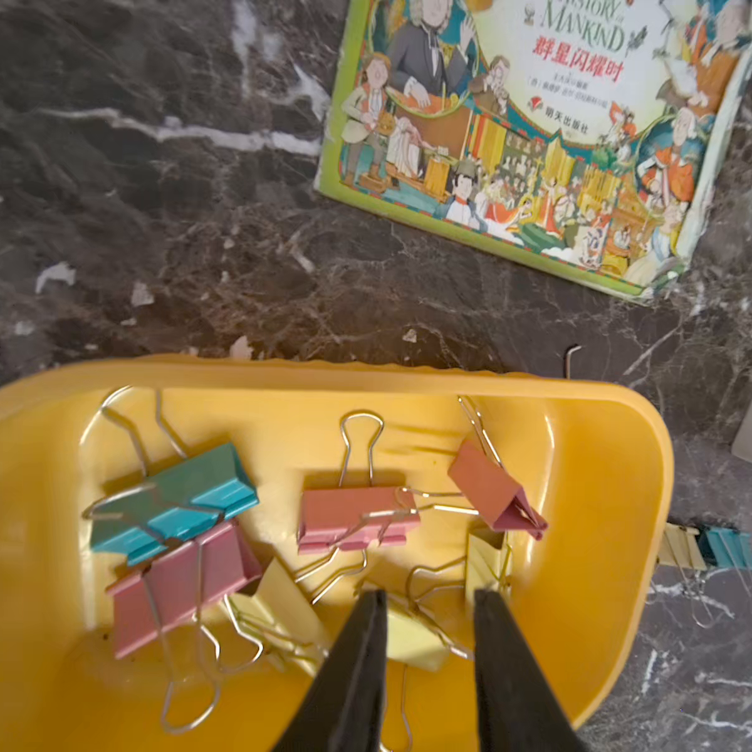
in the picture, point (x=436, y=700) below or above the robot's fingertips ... below
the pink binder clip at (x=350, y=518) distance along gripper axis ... 2.8 inches
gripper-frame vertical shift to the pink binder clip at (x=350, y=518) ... down by 1.7 inches
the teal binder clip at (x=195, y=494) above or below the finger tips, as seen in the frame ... above
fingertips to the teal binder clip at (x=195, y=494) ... 4.1 inches
